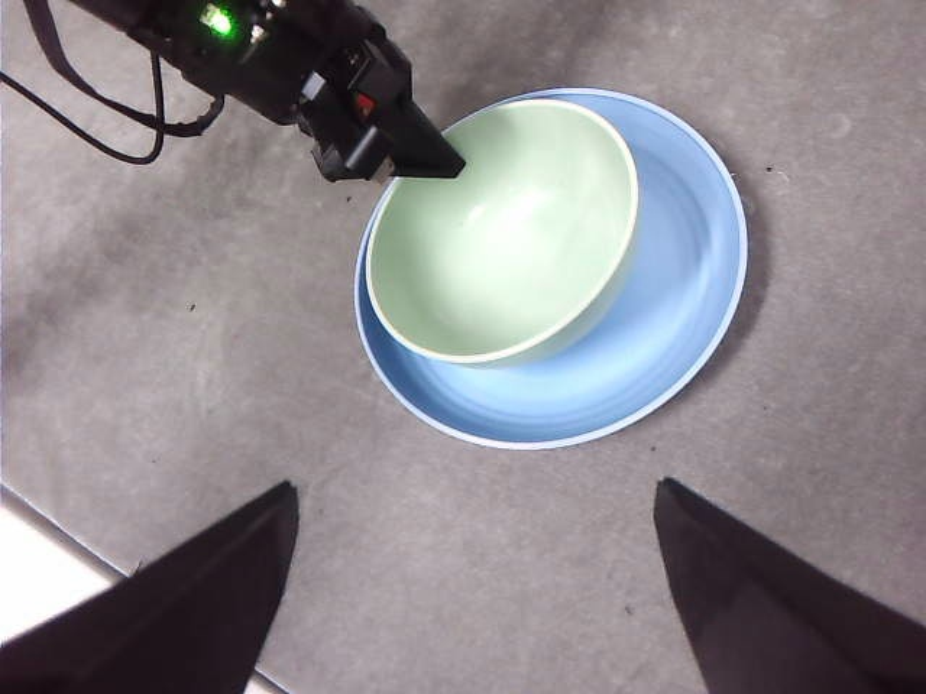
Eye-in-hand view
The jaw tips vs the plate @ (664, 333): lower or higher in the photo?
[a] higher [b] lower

[b]

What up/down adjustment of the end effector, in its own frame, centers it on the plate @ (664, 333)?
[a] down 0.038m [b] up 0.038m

[a]

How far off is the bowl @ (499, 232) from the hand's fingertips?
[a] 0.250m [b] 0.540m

[a]

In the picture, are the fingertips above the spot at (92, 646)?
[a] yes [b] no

[a]

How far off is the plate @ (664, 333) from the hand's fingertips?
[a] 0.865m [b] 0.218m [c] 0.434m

[b]

